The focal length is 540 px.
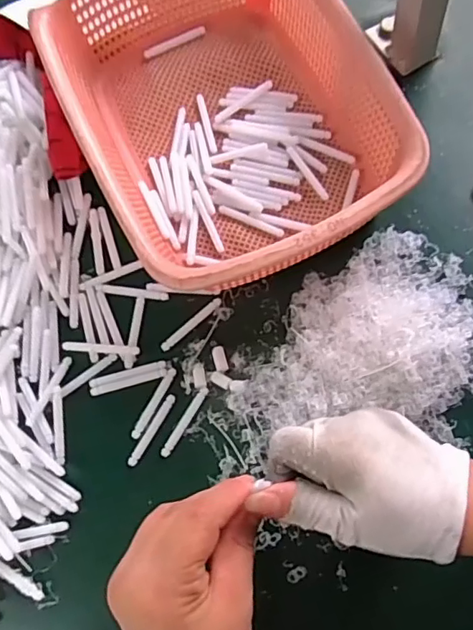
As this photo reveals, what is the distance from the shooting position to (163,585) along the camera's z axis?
24.9 cm

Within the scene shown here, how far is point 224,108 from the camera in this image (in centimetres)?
49.5

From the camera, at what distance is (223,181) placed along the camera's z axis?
18.34 inches

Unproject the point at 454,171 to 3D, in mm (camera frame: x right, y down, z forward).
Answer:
(183, -116, 446)

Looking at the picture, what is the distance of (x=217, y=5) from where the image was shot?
518 millimetres

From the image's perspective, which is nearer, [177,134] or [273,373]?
[273,373]

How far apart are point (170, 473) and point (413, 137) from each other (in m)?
0.29

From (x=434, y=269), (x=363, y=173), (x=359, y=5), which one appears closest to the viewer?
(x=434, y=269)

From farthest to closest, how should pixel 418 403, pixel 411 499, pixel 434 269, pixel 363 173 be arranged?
pixel 363 173 > pixel 434 269 > pixel 418 403 > pixel 411 499

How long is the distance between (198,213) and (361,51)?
17.0 cm

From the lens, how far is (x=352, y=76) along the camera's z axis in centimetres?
43.1

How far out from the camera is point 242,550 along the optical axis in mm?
283

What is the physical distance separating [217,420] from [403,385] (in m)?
0.14

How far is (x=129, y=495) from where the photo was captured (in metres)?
0.39

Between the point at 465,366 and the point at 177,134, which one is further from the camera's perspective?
the point at 177,134

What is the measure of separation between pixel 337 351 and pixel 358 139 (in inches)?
7.20

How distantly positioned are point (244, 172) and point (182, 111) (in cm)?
8.4

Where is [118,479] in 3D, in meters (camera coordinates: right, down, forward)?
(-0.084, 0.123, 0.396)

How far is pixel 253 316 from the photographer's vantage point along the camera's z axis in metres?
0.43

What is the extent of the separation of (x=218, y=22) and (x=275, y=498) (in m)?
0.43

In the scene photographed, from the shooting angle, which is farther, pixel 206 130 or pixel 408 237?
pixel 206 130

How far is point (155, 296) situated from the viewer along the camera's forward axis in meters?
0.45

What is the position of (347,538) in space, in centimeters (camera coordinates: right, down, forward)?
(6.0, 12.2, 27.1)
